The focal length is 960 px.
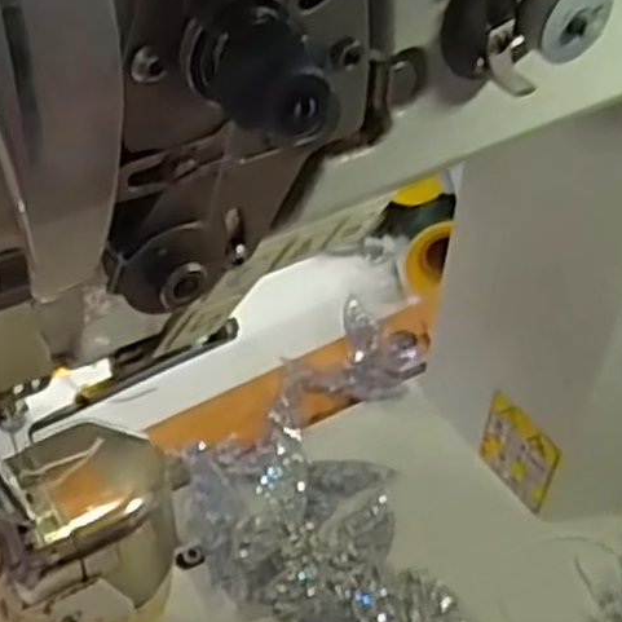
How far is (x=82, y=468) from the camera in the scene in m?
0.340

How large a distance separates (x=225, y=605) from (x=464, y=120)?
1.024ft

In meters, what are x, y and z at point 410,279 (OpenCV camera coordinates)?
(0.071, -0.023, 0.701)

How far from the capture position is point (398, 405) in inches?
23.01

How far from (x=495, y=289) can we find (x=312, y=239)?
0.775ft

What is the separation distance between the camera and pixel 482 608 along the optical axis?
50.9cm

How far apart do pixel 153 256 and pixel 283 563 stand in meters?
0.314

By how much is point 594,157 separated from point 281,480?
0.746ft

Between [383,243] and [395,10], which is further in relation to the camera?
[383,243]

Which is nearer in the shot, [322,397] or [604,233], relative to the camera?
[604,233]

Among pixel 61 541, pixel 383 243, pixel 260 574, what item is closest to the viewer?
pixel 61 541

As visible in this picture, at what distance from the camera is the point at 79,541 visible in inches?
12.79

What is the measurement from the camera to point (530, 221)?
0.458 m

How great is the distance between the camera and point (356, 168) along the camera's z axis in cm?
24.8

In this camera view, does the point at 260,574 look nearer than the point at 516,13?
No

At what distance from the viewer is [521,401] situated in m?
0.515

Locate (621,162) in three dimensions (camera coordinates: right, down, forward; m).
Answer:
(0.125, -0.060, 0.398)

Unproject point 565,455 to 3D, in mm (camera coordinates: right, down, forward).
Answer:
(129, 74, 503)

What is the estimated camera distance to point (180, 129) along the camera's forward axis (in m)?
0.208

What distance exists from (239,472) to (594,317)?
8.15 inches

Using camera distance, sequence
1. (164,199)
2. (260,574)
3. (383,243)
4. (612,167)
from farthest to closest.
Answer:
1. (383,243)
2. (260,574)
3. (612,167)
4. (164,199)

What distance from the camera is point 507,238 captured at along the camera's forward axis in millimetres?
478

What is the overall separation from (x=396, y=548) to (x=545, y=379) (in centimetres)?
12.2
